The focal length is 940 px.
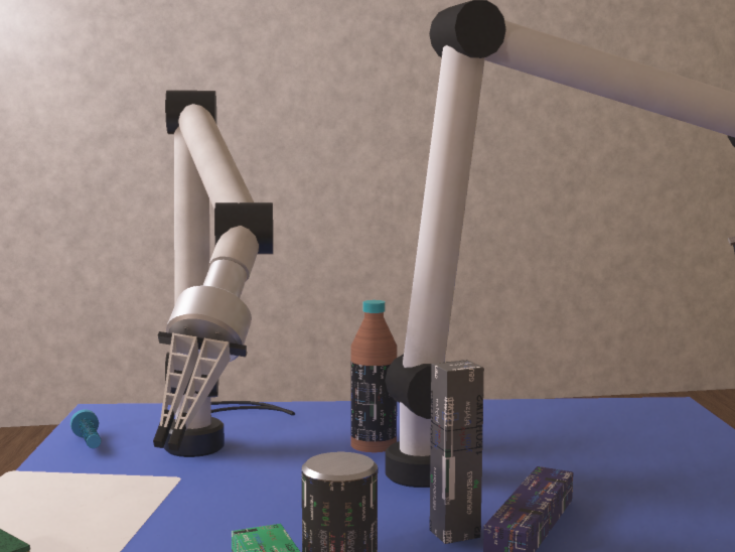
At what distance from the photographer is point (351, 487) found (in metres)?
0.879

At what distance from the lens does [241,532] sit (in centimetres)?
92.8

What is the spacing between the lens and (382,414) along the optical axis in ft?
4.160

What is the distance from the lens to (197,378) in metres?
0.956

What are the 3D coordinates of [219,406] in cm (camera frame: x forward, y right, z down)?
(149.2, -23.4, 20.7)

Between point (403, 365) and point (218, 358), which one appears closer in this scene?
point (218, 358)

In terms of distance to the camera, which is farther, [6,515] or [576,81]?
[576,81]

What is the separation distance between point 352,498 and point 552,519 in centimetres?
26.4

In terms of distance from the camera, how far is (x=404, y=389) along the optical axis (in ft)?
3.718

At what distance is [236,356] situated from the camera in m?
1.011

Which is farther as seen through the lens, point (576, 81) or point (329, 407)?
point (329, 407)

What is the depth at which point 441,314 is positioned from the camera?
113.7 cm

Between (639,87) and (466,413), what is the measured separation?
465mm

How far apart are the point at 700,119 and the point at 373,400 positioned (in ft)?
1.819

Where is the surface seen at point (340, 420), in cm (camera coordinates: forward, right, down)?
(141.8, -4.0, 21.8)

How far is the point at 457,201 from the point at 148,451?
0.544m

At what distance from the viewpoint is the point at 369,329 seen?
4.143ft
